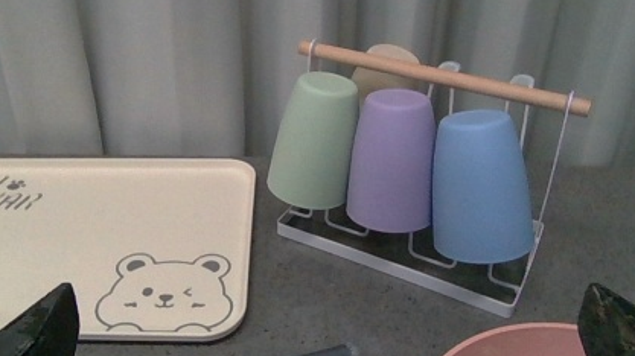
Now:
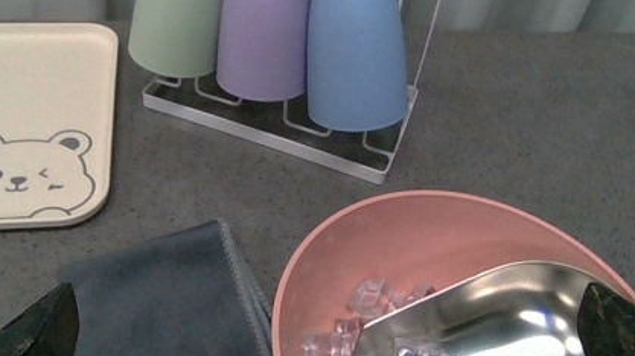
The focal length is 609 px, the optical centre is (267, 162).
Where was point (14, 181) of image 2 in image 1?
[162, 298]
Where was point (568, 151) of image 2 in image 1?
out of view
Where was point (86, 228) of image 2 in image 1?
[224, 345]
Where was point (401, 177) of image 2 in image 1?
[529, 311]
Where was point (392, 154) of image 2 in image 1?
[519, 288]
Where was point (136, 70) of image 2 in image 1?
[271, 201]
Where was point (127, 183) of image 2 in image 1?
[261, 305]
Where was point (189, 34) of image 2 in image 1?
[323, 170]
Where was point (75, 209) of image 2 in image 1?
[214, 326]
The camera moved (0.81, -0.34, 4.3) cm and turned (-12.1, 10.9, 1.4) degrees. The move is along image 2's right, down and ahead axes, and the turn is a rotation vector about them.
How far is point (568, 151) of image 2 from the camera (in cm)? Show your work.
Same point in image 1: out of view, so can't triangulate
Depth ~ 56.4 cm
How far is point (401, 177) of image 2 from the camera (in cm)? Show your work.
Same point in image 1: (529, 311)
Lens distortion: small
Without the rotation = (529, 311) rotated by (12.1, -10.9, -1.4) degrees = (397, 170)
Disparity in y = 170 - 177 = -7 px, too small to triangulate
Depth ~ 51.7 cm
